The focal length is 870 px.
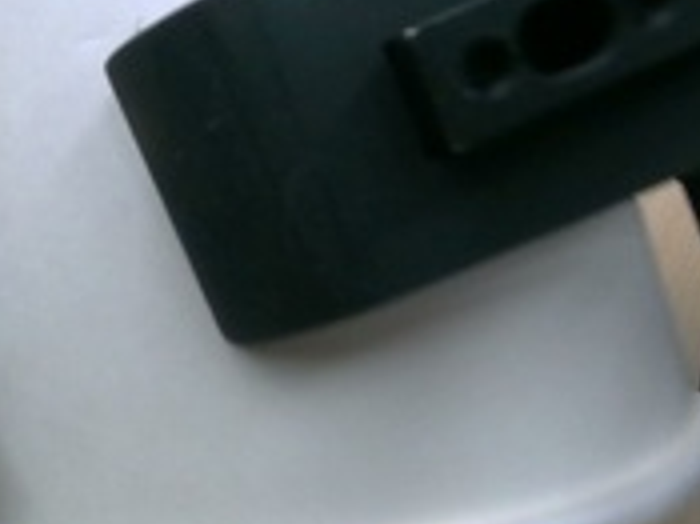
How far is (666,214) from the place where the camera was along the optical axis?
261mm

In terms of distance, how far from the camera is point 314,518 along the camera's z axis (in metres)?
0.061

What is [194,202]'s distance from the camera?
0.173ft

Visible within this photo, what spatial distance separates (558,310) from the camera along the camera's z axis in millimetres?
63

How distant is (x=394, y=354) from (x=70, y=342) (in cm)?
2.4

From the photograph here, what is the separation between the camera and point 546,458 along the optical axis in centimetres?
6.3

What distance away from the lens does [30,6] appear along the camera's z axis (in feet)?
0.236

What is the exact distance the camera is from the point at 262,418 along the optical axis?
0.198 feet

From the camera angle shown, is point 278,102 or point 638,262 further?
point 638,262

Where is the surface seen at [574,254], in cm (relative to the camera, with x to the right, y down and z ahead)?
(1.6, -0.1, 6.4)

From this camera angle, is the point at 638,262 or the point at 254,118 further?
the point at 638,262

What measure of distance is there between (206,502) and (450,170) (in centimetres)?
3.0

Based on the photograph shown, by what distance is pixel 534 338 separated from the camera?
0.062 m

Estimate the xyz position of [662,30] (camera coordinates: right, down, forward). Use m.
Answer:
(0.017, -0.013, 0.049)

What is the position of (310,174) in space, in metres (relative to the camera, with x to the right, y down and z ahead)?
(-0.002, -0.005, 0.050)

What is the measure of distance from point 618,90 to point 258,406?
0.101ft

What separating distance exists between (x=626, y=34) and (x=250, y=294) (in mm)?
26

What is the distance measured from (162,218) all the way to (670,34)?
1.35 inches

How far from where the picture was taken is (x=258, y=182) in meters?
0.050
